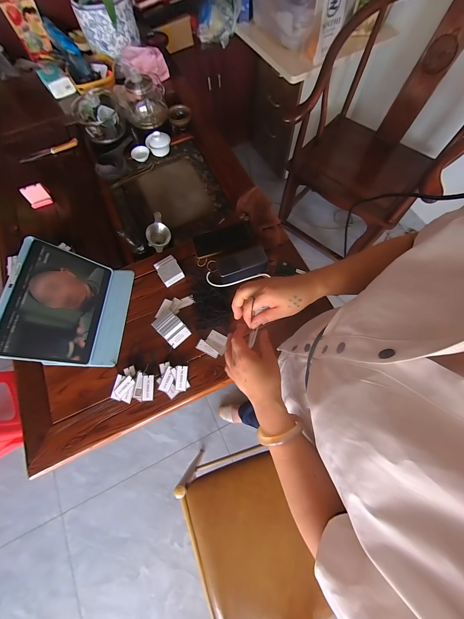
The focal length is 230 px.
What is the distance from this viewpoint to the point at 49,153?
0.837m

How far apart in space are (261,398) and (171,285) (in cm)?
42.6

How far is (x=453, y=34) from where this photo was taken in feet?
2.821

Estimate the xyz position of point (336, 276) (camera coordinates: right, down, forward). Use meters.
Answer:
(0.157, -0.050, 0.346)

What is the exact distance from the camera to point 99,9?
31.94 inches

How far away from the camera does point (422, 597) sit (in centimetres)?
14.0

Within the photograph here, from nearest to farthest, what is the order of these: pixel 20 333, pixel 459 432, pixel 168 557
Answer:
pixel 459 432 < pixel 20 333 < pixel 168 557

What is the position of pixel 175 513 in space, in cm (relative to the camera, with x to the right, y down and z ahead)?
(-27.6, 100.1, 112.7)

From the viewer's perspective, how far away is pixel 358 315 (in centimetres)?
24.6

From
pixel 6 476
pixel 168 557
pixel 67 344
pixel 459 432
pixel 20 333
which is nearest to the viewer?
pixel 459 432

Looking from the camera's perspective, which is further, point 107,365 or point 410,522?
point 107,365

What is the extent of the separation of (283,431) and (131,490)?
1310 millimetres

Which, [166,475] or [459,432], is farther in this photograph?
[166,475]

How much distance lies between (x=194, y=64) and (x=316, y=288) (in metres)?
1.645

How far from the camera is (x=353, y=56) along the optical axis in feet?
3.449

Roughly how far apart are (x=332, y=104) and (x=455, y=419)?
1.700 m

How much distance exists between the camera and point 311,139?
1197 mm

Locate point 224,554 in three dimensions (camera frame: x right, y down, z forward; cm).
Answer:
(-2.2, 71.2, 66.8)

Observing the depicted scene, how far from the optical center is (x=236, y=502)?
0.698m

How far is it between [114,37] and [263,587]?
74.56 inches

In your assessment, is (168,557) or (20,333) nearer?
(20,333)

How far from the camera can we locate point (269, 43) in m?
1.052

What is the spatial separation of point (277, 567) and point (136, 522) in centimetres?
85.4
